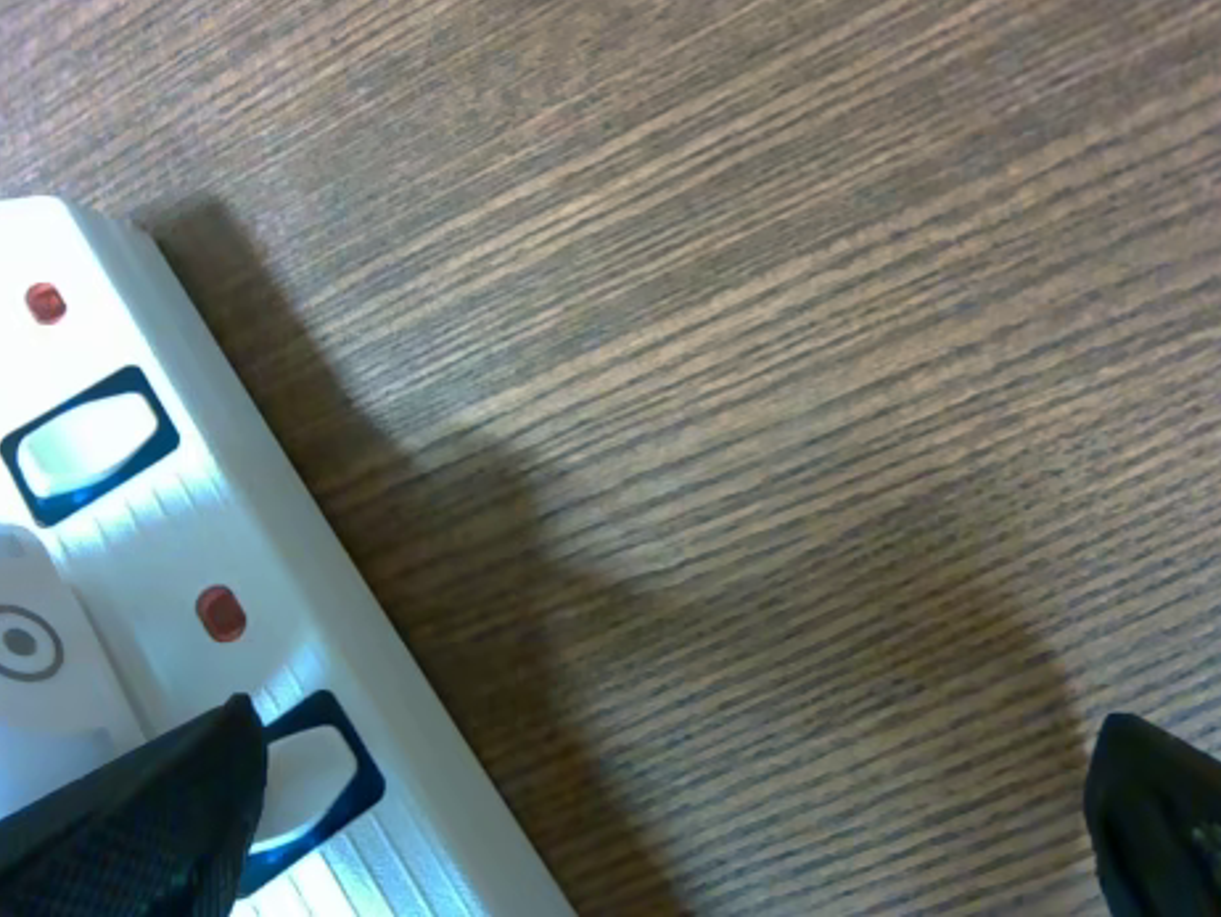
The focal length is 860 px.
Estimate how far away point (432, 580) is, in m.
0.124
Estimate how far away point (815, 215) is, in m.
0.116
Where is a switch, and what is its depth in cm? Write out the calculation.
Pixel: (77, 450)
Endpoints: (21, 477), (153, 411)
Span in the image = sqrt((153 - 21)^2 + (477 - 411)^2) = 148 px
Real span ≈ 1.9 cm
Distance from the camera = focal length * real span / span in the image = 860 * 1.9 / 148 = 11.0 cm
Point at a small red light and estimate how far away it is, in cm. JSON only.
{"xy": [46, 307], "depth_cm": 12.1}
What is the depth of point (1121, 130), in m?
0.108
